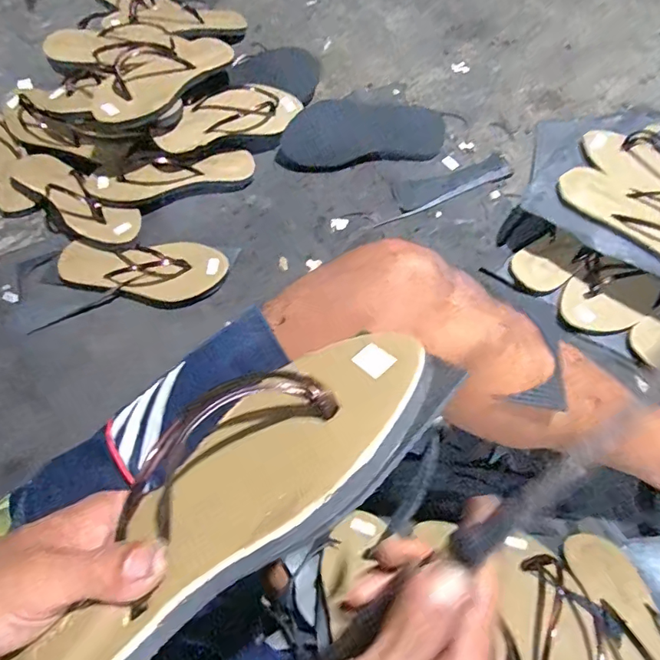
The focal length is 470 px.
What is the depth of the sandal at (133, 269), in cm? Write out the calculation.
Edge pixels: (56, 268), (229, 271)
True size: about 24.2 cm
Size in pixels = sqrt((229 - 56)^2 + (271 - 268)^2) = 173 px
Distance = focal length * true size / size in pixels = 470 * 24.2 / 173 = 65.7 cm
